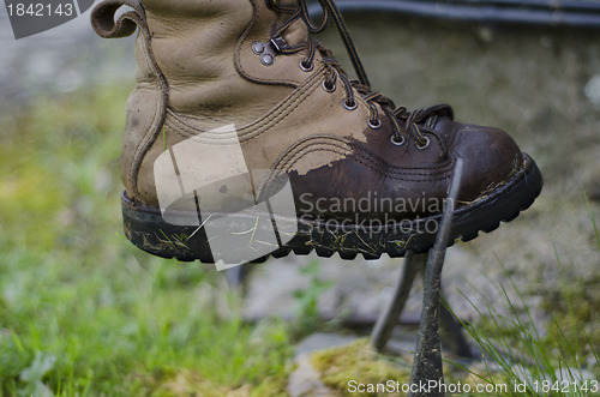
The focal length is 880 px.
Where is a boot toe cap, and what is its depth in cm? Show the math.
Pixel: (485, 160)
Endpoints: (483, 196), (486, 127)
Apparent size = √((486 − 483)² + (196 − 127)²) = 69 px
Actual size ≈ 5.2 cm
Depth = focal length × actual size ÷ apparent size = 880 × 5.2 ÷ 69 = 66.3 cm
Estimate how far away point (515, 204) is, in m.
0.658
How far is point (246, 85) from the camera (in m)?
0.650
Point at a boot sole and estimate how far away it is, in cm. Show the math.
Pixel: (345, 234)
Endpoints: (136, 245), (532, 202)
Apparent size = √((532 − 136)² + (245 − 202)²) = 398 px
Actual size ≈ 29.7 cm
Depth = focal length × actual size ÷ apparent size = 880 × 29.7 ÷ 398 = 65.7 cm
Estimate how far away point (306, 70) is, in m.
0.661
